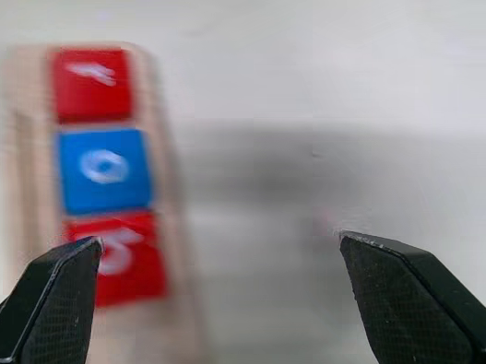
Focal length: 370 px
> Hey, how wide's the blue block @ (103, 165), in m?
~0.032 meters.
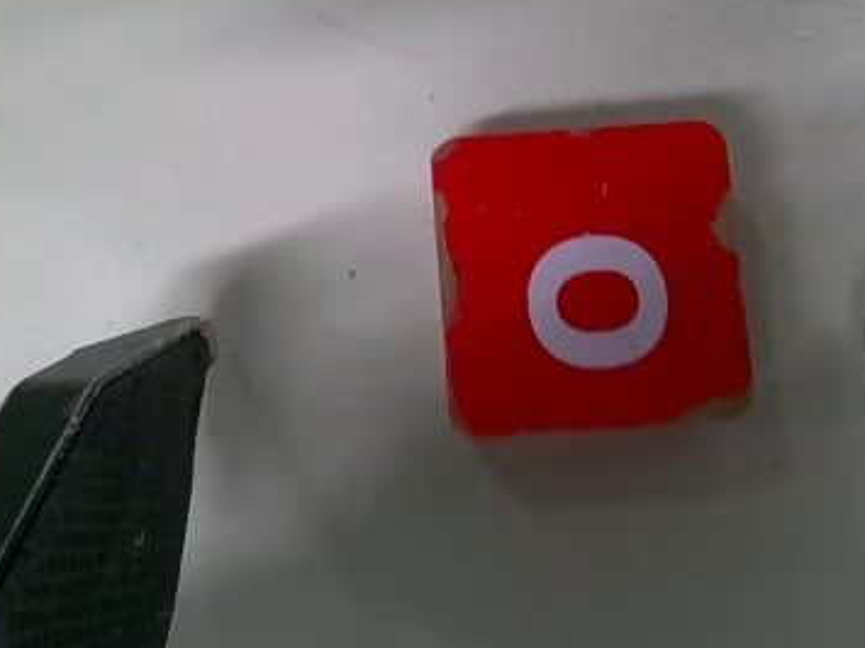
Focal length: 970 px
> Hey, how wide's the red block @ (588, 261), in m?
~0.031 meters.
